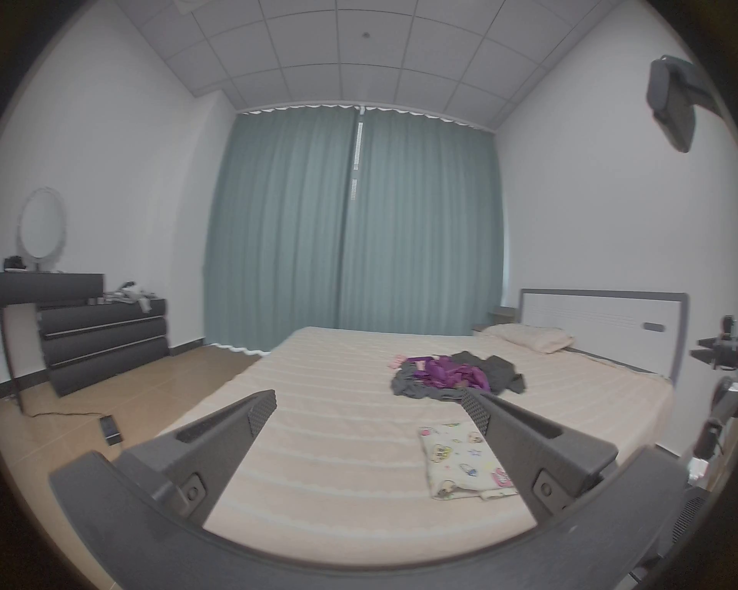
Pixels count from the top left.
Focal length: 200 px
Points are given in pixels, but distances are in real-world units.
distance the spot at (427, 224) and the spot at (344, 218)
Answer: Somewhere around 81.9cm.
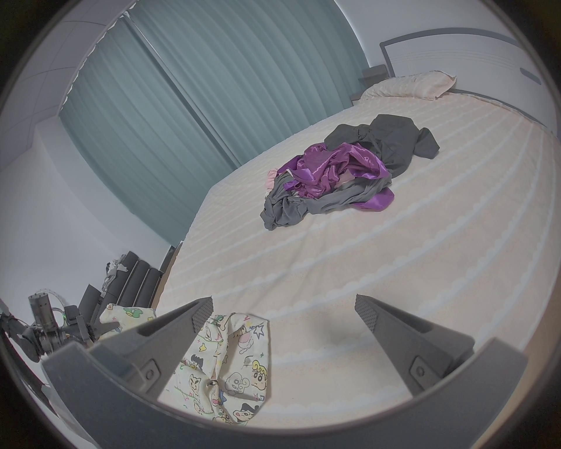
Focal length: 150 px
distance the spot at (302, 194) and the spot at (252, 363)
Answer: Somewhere around 37.6cm.
